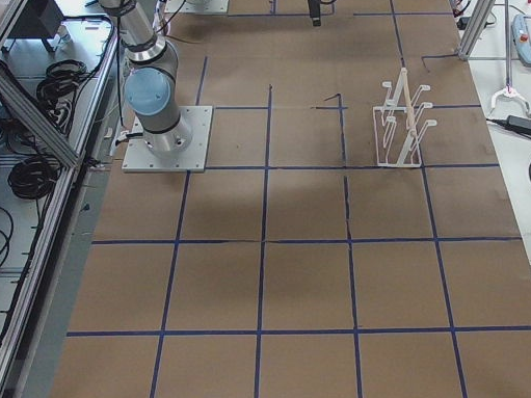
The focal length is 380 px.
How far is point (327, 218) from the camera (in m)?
1.097
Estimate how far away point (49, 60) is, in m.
2.340
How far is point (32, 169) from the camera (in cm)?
194.7
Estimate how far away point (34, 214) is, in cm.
184.5
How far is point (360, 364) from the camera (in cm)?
90.9
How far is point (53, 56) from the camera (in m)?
2.370
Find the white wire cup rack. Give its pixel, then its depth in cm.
(394, 148), 120.2 cm
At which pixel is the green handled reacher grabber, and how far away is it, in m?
(508, 90), 1.404 m
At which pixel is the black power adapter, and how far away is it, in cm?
(514, 123), 133.7 cm
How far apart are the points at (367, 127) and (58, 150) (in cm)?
154.3
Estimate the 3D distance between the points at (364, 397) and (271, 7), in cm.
142.5
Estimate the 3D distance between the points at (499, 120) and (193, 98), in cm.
107.9
